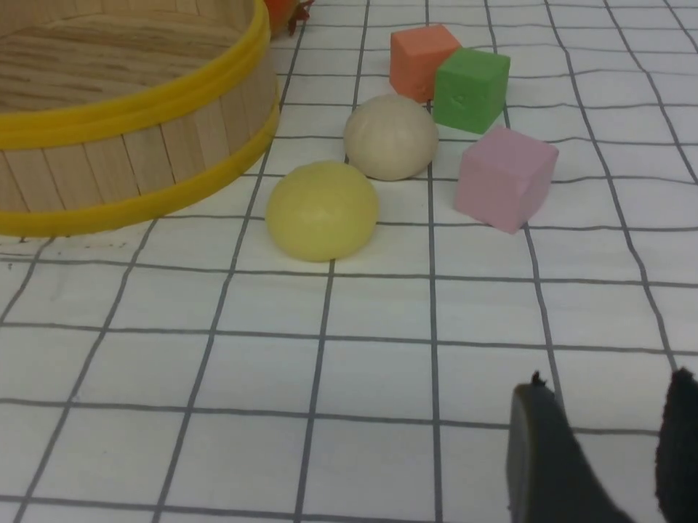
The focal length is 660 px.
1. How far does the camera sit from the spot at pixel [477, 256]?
34.0 cm
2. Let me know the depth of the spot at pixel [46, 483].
25.9 cm
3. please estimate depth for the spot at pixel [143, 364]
30.1 cm
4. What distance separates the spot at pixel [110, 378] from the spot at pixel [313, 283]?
10.5 cm
